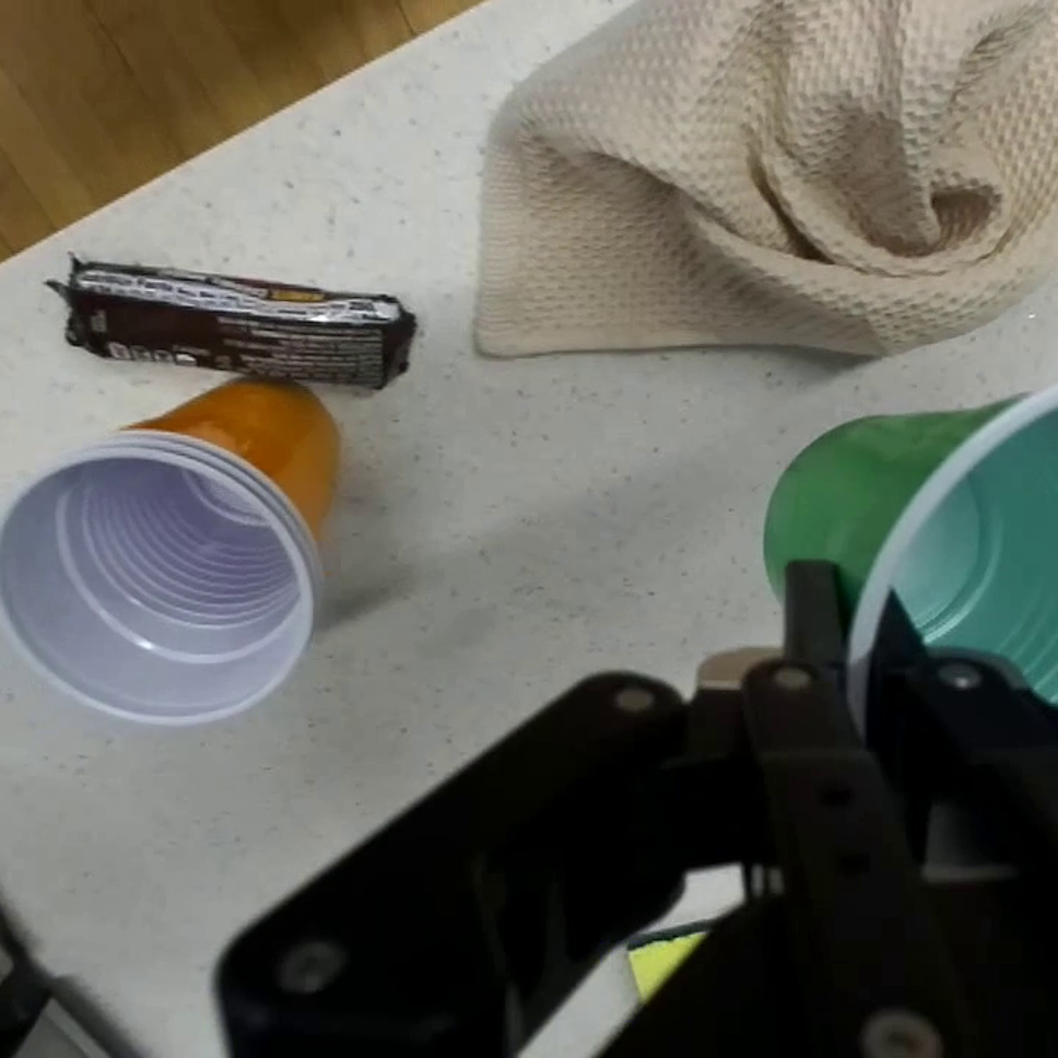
width across the dark wrapped bar seen at (x=232, y=328) (centimeters):
3.7
length estimate for the dark wrapped bar seen at (x=232, y=328) (centimeters):
12.3
camera depth of the dark wrapped bar seen at (x=232, y=328) (centimeters):
39.9
